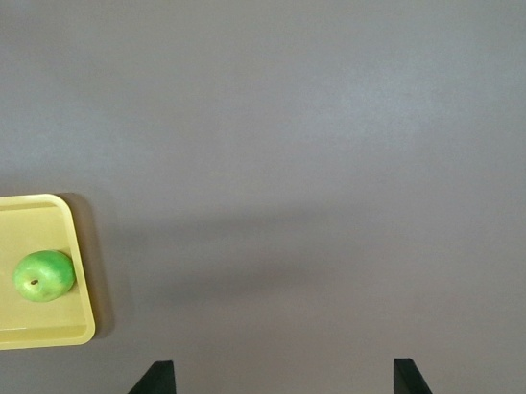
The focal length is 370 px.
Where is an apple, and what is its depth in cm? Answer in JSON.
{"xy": [43, 275], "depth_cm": 57.3}
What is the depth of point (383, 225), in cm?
60.6
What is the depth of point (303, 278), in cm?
63.1
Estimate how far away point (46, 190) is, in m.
0.616
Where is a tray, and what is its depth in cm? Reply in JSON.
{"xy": [36, 222], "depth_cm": 61.9}
